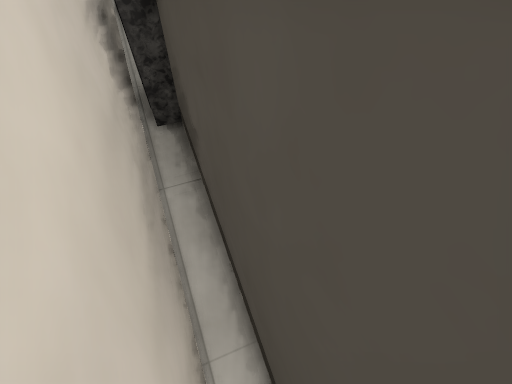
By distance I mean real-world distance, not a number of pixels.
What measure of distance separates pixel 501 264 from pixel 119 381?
266 millimetres

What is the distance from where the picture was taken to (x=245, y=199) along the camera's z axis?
1.272 ft

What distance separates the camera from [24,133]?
7.35 inches

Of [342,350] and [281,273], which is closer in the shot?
[342,350]

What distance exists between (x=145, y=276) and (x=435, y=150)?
42.3 cm

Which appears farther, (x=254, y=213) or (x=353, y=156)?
(x=254, y=213)

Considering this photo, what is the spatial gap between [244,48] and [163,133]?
3.376 ft

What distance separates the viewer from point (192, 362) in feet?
2.025

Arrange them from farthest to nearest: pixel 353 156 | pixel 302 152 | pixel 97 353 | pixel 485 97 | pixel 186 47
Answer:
pixel 186 47 → pixel 97 353 → pixel 302 152 → pixel 353 156 → pixel 485 97

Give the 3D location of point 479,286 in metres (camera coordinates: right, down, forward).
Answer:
(0.071, 0.030, 0.085)

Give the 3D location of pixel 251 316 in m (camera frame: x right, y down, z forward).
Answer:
(-0.013, 0.354, 0.767)

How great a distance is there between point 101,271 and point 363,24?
0.272 meters

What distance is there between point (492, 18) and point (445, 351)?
0.114 m

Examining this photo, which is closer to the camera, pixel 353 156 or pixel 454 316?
pixel 454 316

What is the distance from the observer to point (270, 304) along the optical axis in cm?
43.5

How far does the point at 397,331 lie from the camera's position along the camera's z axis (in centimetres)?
13.3

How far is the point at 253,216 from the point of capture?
14.53 inches

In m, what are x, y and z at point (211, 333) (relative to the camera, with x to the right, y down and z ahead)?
(-0.132, 0.420, 0.801)

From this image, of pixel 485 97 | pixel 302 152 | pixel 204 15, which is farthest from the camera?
pixel 204 15

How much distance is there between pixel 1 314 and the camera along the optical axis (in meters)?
0.121

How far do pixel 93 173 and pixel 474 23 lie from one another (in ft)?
1.129

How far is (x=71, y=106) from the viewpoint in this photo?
30.4 cm

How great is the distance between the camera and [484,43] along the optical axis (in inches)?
2.60
